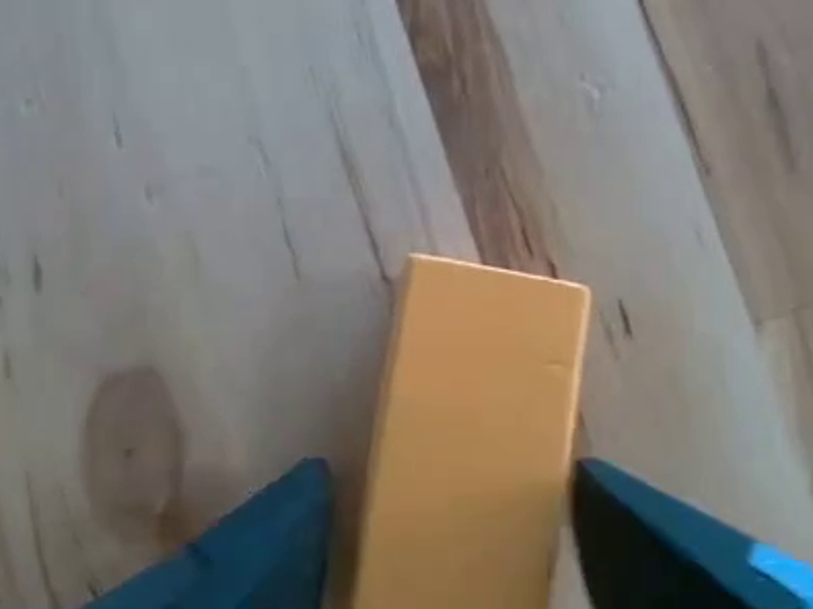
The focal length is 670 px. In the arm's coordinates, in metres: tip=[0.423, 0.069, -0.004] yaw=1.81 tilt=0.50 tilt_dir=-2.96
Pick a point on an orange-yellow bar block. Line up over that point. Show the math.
Orange-yellow bar block: pixel (468, 494)
Going straight down, the gripper lands at: (459, 486)
Gap right in the image ≈ 0.001 m
Gap up in the image ≈ 0.000 m
Image right, in the arm's axes = (cos(yaw), sin(yaw)) = (cos(1.81), sin(1.81)) = (-0.237, 0.972)
Image up, in the arm's axes = (-sin(yaw), cos(yaw)) = (-0.972, -0.237)
Move = gap right × image right + gap up × image up = 0.001 × (-0.237, 0.972) + 0.000 × (-0.972, -0.237) = (0.000, 0.001) m
New position = tip + move = (0.423, 0.069) + (0.000, 0.001) = (0.423, 0.070) m
Length of the move = √(0.000² + 0.001²) = 0.001 m
Lined up before the move (within 0.02 m)? 0.001 < 0.02, so yes
